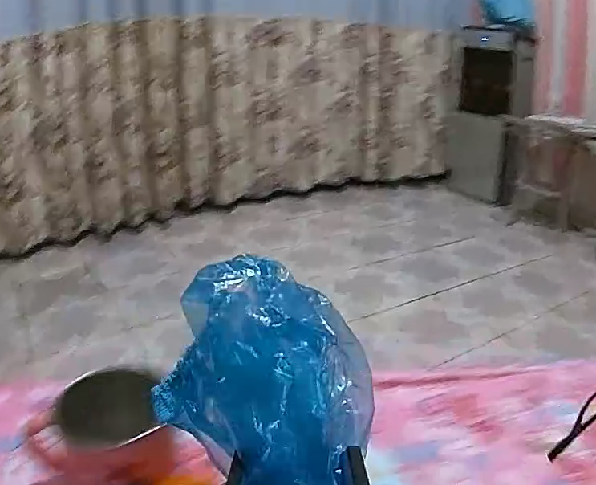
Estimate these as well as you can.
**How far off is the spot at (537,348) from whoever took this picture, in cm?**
Approximately 131.1 cm.

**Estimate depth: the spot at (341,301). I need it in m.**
1.563 m.

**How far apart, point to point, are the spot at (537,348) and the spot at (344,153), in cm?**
Straight line: 169.3 cm.

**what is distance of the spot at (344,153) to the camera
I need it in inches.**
It's about 108.0 in away.

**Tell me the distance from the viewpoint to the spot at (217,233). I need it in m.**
The camera is 2.170 m from the spot at (217,233).

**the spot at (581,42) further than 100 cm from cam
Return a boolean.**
true

